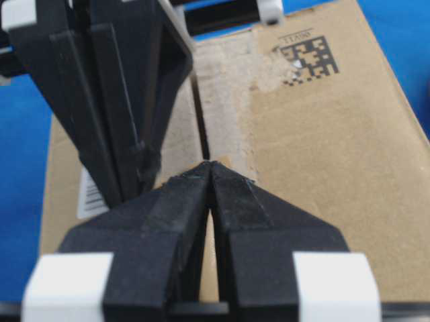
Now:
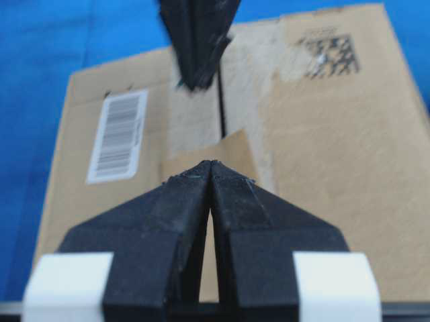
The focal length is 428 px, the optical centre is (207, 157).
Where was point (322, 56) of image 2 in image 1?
[298, 61]
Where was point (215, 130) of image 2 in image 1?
[196, 151]
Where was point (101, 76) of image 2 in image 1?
hidden
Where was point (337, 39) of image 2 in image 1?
[313, 41]
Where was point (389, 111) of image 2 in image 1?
[372, 110]
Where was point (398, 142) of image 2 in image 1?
[385, 143]
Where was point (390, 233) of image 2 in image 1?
[385, 241]
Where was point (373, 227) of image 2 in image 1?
[367, 237]
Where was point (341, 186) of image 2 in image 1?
[330, 197]
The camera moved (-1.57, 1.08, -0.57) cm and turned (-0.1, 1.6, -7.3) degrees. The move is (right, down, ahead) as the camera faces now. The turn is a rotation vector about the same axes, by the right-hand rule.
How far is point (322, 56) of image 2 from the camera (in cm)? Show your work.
Match in image 1: (298, 61)
Lens distortion: small
Corrected for the turn = (298, 61) rotated by (0.1, -1.6, 7.3) degrees = (297, 72)
Parallax in x = 297 - 322 = -25 px
Pixels from centre = 297 - 207 = 90 px
Depth = (focal length * move right - pixels from centre * move ahead) / parallax = (428 * (-1.57) - 90 * (-0.57)) / (-25) = (-671.96 - (-51.3)) / (-25) = -620.66 / (-25) = 24.8 cm
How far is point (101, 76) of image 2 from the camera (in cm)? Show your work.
Match in image 1: hidden, so can't triangulate
Depth by eye: about 28.7 cm
